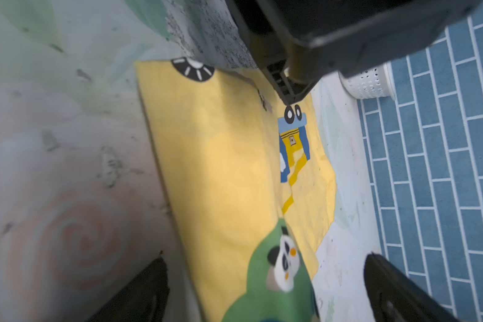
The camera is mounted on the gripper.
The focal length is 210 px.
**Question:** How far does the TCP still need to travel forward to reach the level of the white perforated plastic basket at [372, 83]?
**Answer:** 0.382 m.

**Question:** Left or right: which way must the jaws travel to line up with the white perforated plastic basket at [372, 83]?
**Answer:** Right.

